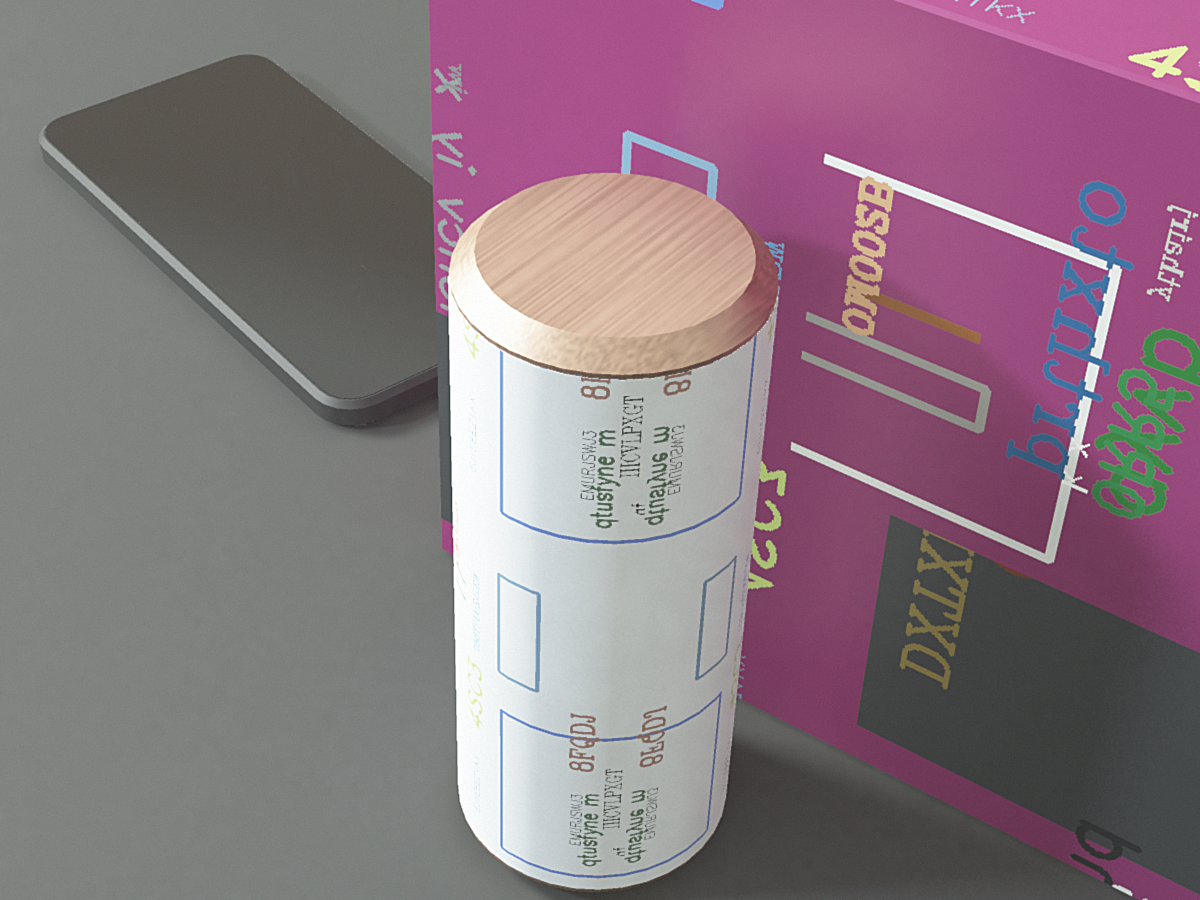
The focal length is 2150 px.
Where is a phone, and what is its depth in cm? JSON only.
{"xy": [272, 226], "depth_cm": 56.3}
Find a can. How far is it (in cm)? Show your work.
Pixel: (603, 519)
Endpoints: (454, 532), (753, 532)
Apparent span = 753 − 454 = 299 px
Real span ≈ 5.1 cm
Depth = focal length × real span / apparent span = 2150 × 5.1 / 299 = 36.7 cm
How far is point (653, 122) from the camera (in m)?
0.378
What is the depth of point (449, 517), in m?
0.475
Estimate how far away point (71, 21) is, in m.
0.656
